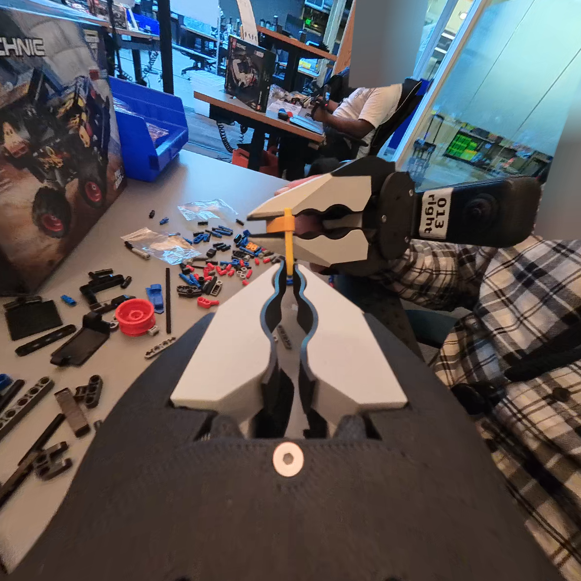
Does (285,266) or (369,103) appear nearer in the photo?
(285,266)

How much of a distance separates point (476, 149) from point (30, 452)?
4.61 metres

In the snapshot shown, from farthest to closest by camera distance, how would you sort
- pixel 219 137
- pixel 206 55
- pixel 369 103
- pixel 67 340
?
pixel 206 55, pixel 219 137, pixel 369 103, pixel 67 340

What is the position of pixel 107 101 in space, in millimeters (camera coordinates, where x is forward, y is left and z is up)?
(317, 238, 245)

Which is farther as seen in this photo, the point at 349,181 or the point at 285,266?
the point at 349,181

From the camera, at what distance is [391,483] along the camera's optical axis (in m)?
0.05

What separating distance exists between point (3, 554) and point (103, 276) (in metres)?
0.21

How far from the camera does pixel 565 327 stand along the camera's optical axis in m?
0.20

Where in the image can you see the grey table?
(201, 185)

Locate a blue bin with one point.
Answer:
(147, 126)

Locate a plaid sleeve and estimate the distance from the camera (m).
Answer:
(503, 314), 0.252 m

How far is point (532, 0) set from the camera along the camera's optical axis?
236.8 centimetres

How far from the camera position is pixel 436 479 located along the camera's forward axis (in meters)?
0.05

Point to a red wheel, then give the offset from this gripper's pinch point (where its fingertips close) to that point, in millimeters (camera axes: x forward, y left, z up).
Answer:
(135, 317), offset (80, 148, -41)

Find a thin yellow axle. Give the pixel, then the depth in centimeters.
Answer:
(288, 251), 14.6 centimeters

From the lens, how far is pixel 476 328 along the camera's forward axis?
29.5 cm

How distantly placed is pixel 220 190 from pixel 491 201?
447 millimetres

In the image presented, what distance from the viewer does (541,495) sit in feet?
0.62

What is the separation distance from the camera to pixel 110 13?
2.05 metres

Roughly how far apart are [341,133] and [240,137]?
1576 millimetres

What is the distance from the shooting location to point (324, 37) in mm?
4883

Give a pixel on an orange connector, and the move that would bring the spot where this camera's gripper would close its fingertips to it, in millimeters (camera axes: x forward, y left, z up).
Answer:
(280, 225), offset (-5, 6, 24)

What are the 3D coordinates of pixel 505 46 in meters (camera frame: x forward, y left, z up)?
(2.562, -2.263, 2.568)
